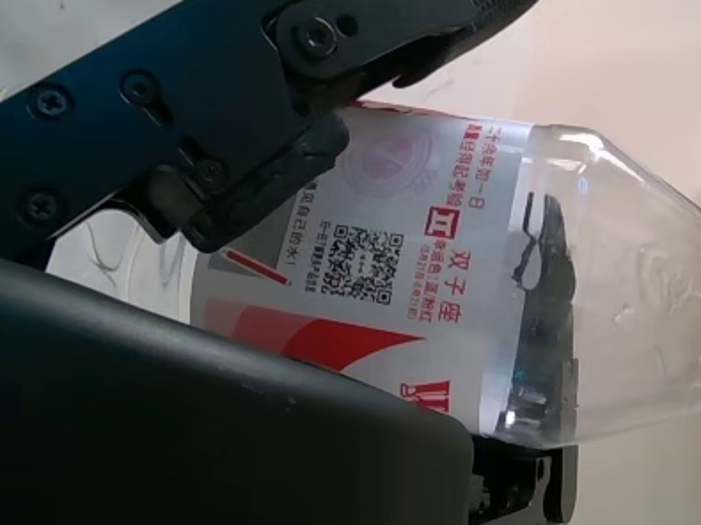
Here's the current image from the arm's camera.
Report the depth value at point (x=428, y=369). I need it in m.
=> 0.098 meters.
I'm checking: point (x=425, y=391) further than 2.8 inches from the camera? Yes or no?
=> yes
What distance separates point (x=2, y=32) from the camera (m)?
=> 0.271 meters from the camera.
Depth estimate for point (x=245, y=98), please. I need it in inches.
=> About 3.3 inches from the camera.
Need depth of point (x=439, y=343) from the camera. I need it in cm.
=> It's about 9.8 centimeters away.
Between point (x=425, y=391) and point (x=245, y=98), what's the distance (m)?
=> Straight line: 0.046 meters.
